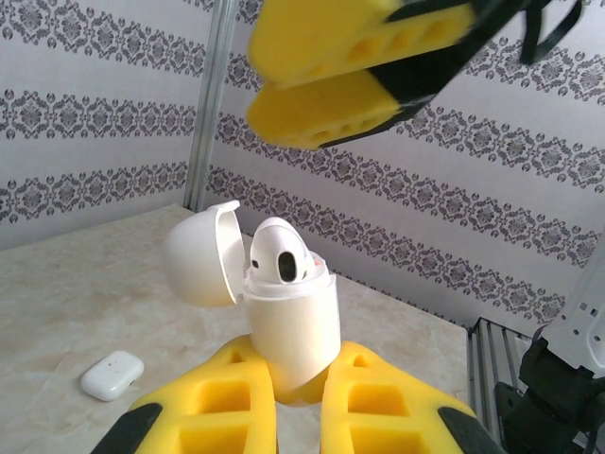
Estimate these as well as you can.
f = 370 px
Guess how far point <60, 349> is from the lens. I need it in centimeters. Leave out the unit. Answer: 42.3
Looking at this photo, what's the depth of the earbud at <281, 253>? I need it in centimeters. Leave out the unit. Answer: 7.8
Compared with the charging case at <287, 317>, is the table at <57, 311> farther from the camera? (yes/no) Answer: Yes.
